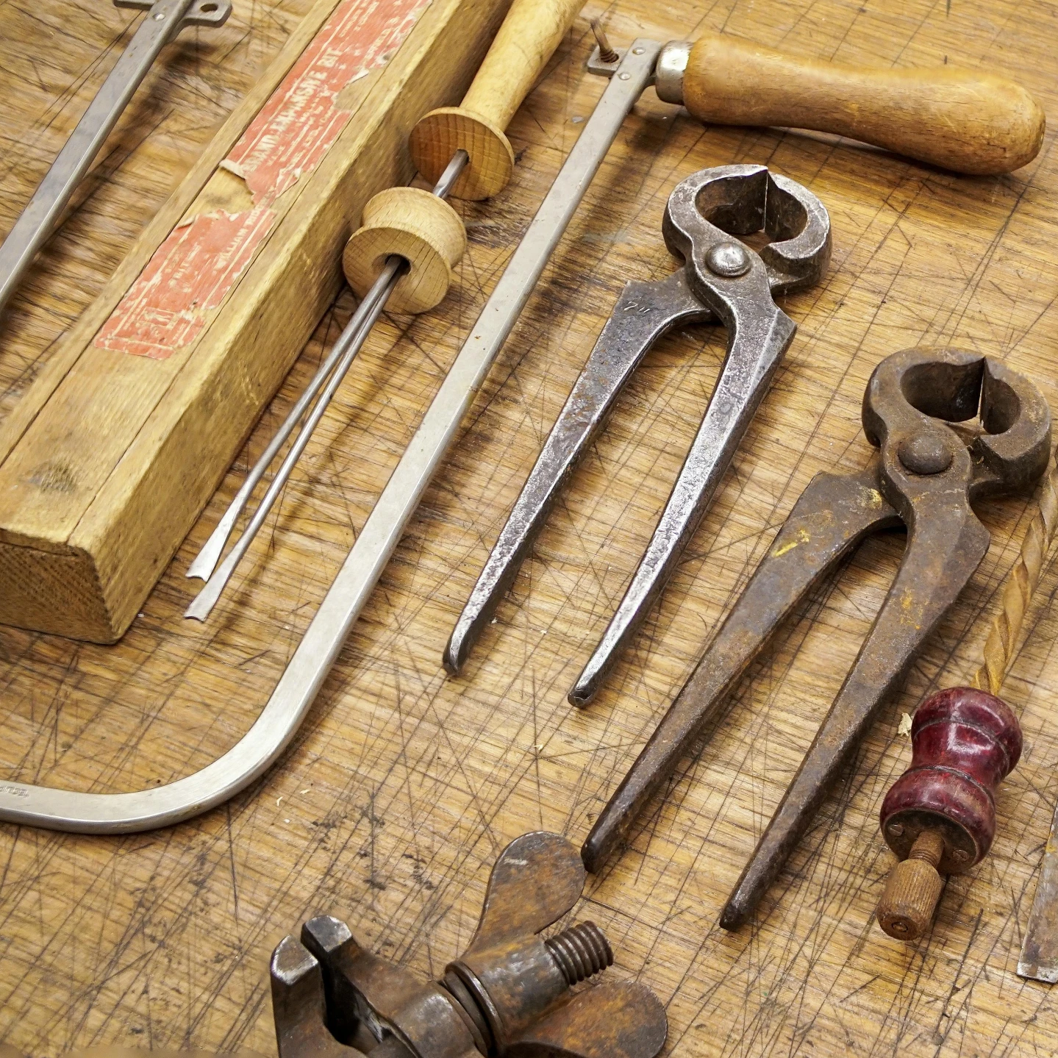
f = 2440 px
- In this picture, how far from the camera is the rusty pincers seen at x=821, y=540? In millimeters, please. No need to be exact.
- roughly 749 mm
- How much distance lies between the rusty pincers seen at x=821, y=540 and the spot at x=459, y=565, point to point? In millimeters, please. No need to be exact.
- roughly 112 mm
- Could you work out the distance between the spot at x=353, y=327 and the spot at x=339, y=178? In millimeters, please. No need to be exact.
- roughly 52 mm
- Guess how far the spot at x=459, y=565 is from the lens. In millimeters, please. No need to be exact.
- roughly 756 mm
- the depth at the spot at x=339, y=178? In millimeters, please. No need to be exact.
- roughly 800 mm
